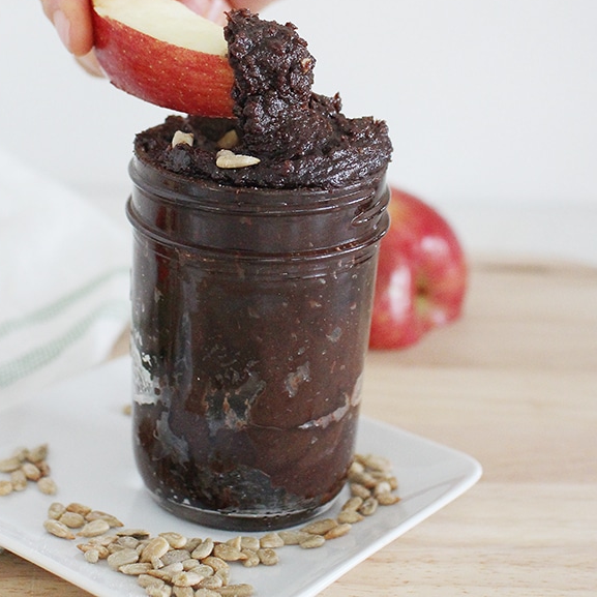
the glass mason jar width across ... 7 cm
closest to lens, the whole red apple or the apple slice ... The apple slice
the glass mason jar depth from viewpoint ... 51 cm
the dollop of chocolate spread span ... 7 cm
